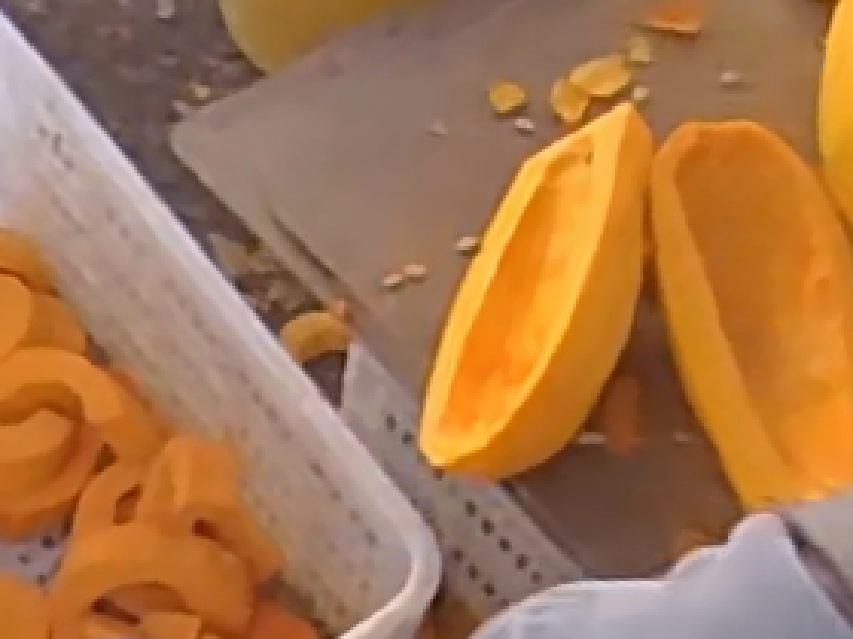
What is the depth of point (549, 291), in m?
0.890
